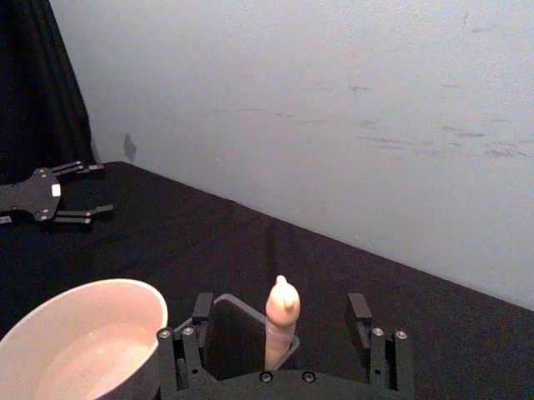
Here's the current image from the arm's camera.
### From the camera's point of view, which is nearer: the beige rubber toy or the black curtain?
The beige rubber toy

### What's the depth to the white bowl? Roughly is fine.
314 millimetres

